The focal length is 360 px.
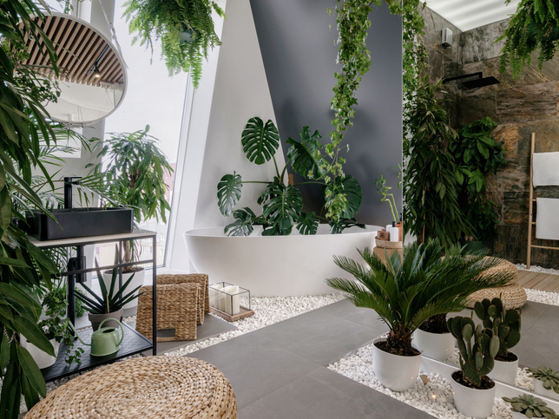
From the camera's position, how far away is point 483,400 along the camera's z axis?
155cm

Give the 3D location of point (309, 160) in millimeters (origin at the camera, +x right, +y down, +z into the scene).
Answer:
(336, -544, 3980)

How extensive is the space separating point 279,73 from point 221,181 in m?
1.50

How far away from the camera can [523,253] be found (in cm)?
173

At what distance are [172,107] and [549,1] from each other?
356 cm

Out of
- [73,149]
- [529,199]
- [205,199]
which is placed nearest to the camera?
[529,199]

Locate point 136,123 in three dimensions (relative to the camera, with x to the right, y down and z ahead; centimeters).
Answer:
(-156, -94, 391)

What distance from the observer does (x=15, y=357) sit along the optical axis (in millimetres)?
1127

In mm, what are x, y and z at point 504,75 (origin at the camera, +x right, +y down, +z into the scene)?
(1114, -665, 1748)

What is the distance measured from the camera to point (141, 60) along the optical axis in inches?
146

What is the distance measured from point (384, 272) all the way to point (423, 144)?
862 millimetres

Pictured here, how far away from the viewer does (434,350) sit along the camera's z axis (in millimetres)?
1968

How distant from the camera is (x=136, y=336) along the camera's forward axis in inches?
81.7

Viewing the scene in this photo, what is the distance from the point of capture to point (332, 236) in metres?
3.32

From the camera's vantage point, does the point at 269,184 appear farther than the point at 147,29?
Yes

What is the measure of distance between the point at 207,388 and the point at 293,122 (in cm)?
376

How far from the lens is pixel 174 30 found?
7.75 feet

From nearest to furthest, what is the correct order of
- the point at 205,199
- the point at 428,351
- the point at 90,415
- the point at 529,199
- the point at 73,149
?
the point at 90,415, the point at 529,199, the point at 428,351, the point at 73,149, the point at 205,199

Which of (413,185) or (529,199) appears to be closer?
(529,199)

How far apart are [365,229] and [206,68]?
256cm

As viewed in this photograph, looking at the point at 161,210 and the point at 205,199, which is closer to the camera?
the point at 161,210

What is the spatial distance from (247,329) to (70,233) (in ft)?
4.60

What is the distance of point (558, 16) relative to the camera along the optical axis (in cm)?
151
